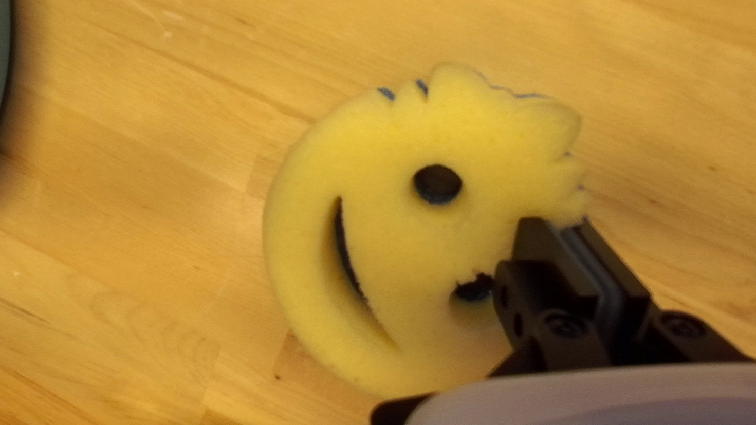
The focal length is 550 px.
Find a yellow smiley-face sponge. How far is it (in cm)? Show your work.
Location: (416, 252)
Opposite edges: (334, 374), (490, 82)
Size in the image = √((490 − 334)² + (374 − 82)²) = 331 px
Physical size ≈ 10.2 cm
Depth = focal length × physical size / size in the image = 550 × 10.2 / 331 = 16.9 cm
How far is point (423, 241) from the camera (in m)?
0.162
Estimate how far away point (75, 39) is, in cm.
21.2
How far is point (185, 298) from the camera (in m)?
0.239
